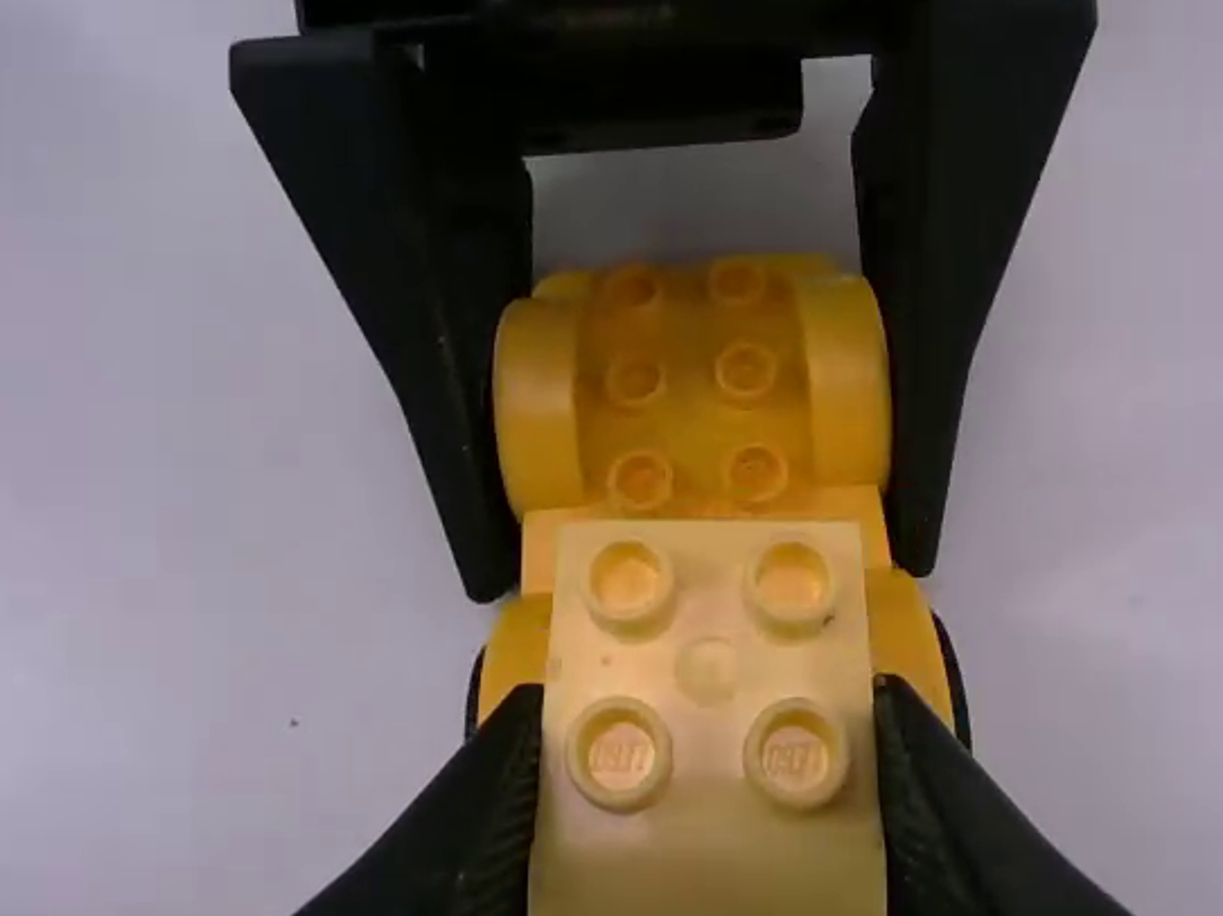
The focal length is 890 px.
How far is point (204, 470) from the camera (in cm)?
15.2
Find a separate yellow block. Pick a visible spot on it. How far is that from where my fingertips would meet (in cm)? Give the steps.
Where the fingertips would meet: at (706, 732), depth: about 9.5 cm
Separate yellow block: at (709, 774), depth: about 8.1 cm
Ahead = object depth - fingertip depth = 8.1 - 9.5 = -1.4 cm
Right of the fingertips: about 0.0 cm
Down from the fingertips: about -0.1 cm
Distance = sqrt(ahead^2 + right^2 + down^2) = sqrt((-1.4)^2 + 0.0^2 + (-0.1)^2) = 1.4 cm
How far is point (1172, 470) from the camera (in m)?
0.14
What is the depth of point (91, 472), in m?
0.15
